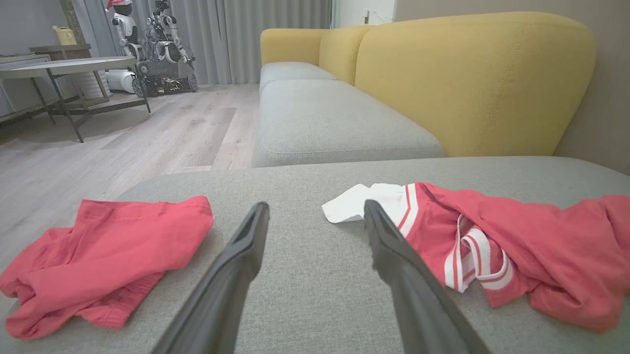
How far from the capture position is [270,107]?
0.944 m

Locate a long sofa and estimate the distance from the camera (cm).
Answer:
(315,128), 70.2 cm

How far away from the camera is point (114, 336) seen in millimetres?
197

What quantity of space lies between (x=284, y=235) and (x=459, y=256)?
19.0 cm

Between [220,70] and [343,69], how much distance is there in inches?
91.52

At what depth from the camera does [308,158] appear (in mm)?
624

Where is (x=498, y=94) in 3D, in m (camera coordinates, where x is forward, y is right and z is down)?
(0.589, 0.459, -0.235)

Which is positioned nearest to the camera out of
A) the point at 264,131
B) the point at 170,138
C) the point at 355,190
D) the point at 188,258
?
the point at 188,258

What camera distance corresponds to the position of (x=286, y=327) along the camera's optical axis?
0.675 feet

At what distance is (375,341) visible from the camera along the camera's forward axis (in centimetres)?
19.9

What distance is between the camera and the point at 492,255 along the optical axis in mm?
229

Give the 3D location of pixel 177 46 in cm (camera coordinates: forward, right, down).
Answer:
(272.1, -159.7, -164.1)

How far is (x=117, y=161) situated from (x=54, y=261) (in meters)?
1.358

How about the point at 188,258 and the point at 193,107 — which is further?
the point at 193,107

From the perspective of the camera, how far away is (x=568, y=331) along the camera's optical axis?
205mm

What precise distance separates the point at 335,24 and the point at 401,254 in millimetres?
3501

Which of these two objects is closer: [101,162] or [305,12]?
[101,162]

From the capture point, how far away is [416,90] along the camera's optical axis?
2.917 feet
